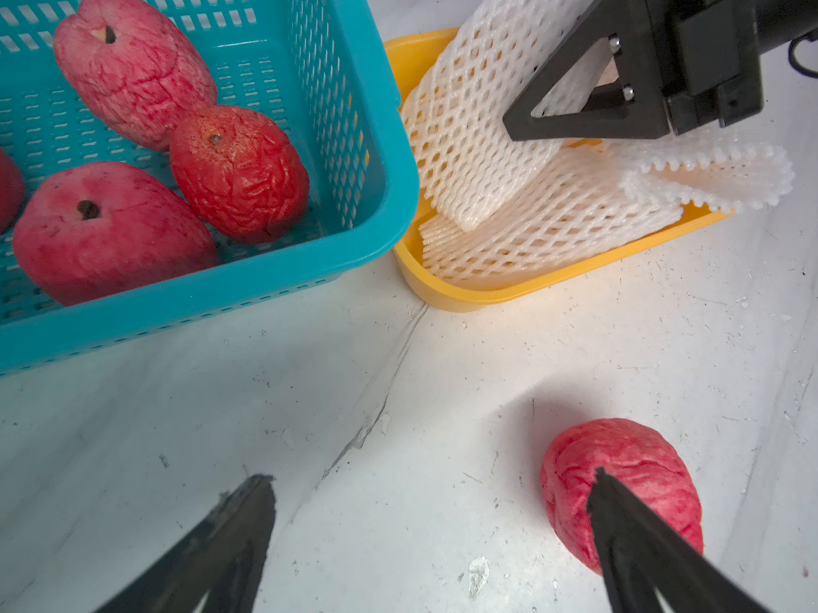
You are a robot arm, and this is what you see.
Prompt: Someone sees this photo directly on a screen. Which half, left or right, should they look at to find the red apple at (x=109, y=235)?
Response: left

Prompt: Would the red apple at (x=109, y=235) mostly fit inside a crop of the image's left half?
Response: yes

